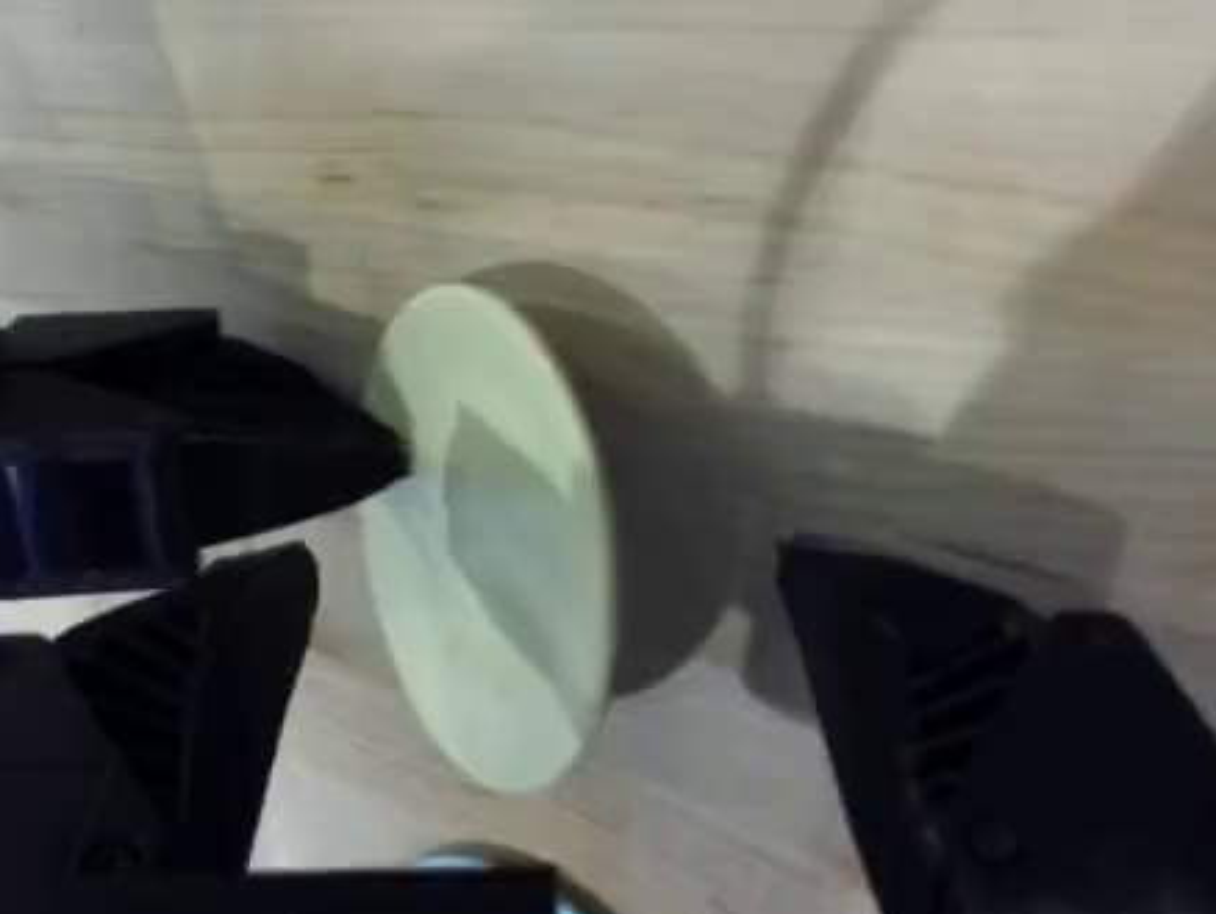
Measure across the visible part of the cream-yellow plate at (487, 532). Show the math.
True size ≈ 11.2 cm
Opposite edges: (471, 288), (505, 789)
Size in pixels = sqrt((505 - 471)^2 + (789 - 288)^2) = 502 px
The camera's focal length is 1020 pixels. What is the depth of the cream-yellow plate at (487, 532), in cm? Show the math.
Distance = focal length * true size / size in pixels = 1020 * 11.2 / 502 = 22.8 cm
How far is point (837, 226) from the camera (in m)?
0.19
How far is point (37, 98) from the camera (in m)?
0.31
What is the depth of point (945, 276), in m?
0.18
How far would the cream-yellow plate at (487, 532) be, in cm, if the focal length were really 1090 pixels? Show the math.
Distance = focal length * true size / size in pixels = 1090 * 11.2 / 502 = 24.3 cm
